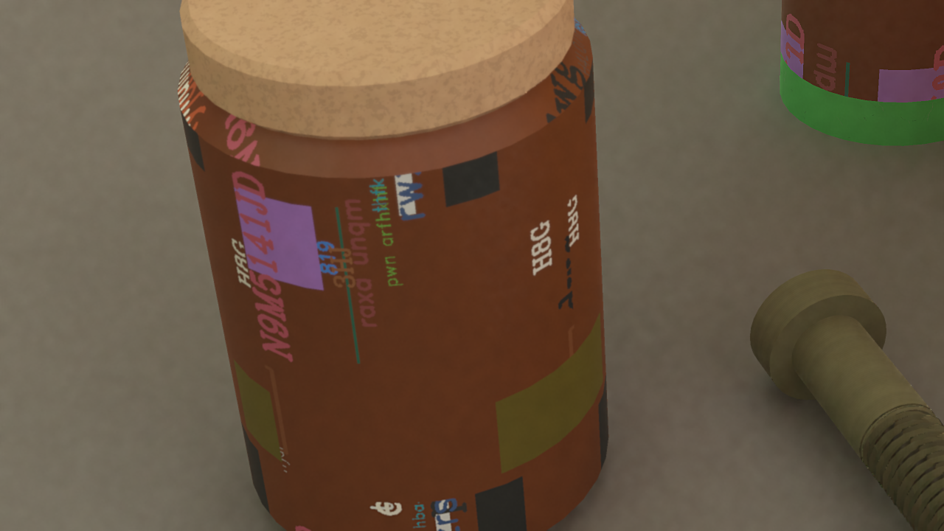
(1) Ranking the spot at (85,125) and the spot at (836,380) by distance from the camera, which comes out farther?
[A] the spot at (85,125)
[B] the spot at (836,380)
Solution: A
(2) In terms of depth, which comes first from the camera: the spot at (519,164) or the spot at (665,342)?
[A] the spot at (665,342)
[B] the spot at (519,164)
Solution: B
(3) Depth to the spot at (356,46), please.
[A] 344 mm
[B] 535 mm
[C] 222 mm
Solution: A
(4) From where this photo was taken, how far away is the spot at (821,230)?
[A] 508 mm
[B] 2182 mm
[C] 4522 mm
[D] 1052 mm
Solution: A
(5) I want to know how far the spot at (416,238) is from the camera.
[A] 352 mm
[B] 90 mm
[C] 178 mm
[D] 698 mm
Solution: A
(6) Please give distance of the spot at (836,380) from the spot at (416,238).
[A] 121 mm
[B] 204 mm
Solution: A
